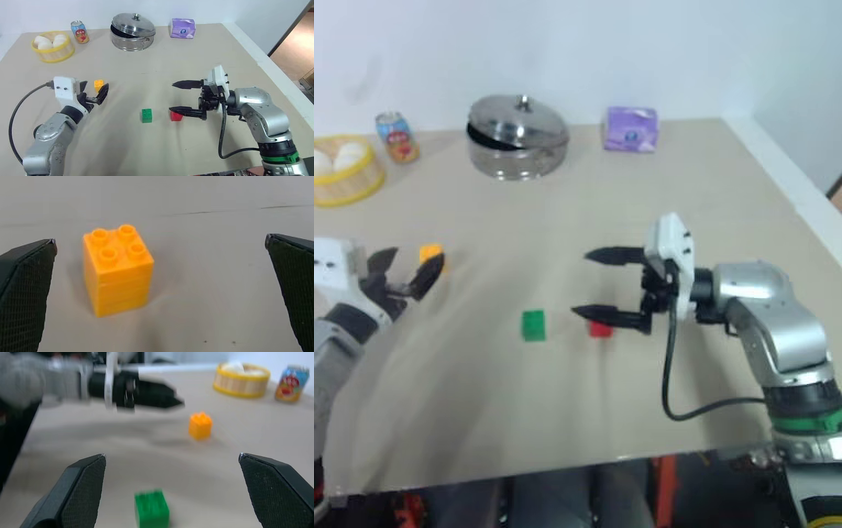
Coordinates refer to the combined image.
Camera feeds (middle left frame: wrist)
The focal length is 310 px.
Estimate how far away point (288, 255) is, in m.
0.089
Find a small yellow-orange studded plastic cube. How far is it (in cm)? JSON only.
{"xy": [117, 269], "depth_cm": 15.4}
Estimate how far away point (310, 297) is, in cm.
7.8
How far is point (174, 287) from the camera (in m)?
0.197
